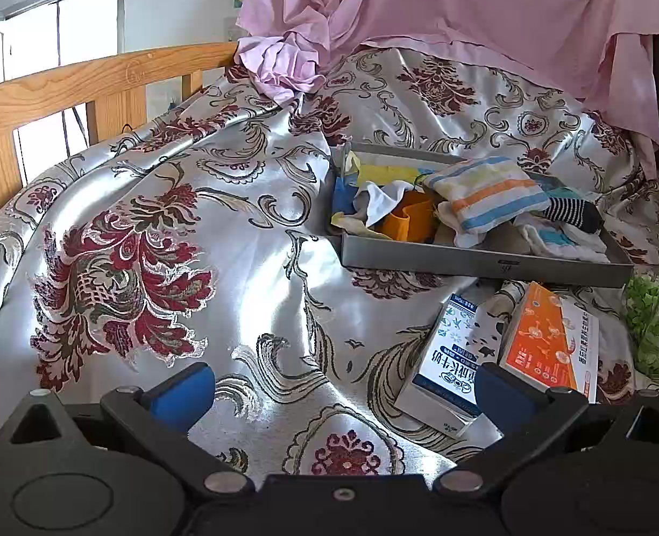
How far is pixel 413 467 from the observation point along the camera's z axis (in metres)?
0.203

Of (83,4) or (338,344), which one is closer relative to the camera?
(338,344)

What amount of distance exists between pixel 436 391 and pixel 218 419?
0.134m

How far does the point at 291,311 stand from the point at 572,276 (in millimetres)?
312

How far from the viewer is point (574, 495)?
4.9 cm

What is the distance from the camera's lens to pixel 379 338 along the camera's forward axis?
0.300 meters

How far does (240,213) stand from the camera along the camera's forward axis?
0.331 metres

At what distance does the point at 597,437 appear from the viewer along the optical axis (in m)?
0.074

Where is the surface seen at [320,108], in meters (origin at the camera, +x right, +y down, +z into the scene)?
(-0.017, -0.289, 0.694)

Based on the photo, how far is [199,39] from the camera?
45.45 inches

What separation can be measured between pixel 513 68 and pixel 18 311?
0.928 meters

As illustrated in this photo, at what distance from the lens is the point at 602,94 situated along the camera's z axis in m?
0.735

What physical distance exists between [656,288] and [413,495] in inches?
16.50

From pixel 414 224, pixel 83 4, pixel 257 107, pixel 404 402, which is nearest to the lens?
pixel 404 402

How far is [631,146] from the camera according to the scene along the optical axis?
643 mm

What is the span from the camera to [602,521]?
1.62 inches

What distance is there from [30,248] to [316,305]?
0.230m

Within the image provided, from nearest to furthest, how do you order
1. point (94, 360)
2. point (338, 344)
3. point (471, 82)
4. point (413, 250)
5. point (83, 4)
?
point (94, 360)
point (338, 344)
point (413, 250)
point (471, 82)
point (83, 4)

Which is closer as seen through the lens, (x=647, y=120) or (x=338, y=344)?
(x=338, y=344)

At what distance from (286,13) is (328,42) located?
0.226 m

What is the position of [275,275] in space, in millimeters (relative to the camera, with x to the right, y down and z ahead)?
(-41, 5, 302)

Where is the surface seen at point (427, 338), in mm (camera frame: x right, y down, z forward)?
(76, 55, 306)

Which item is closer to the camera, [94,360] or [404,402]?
[94,360]
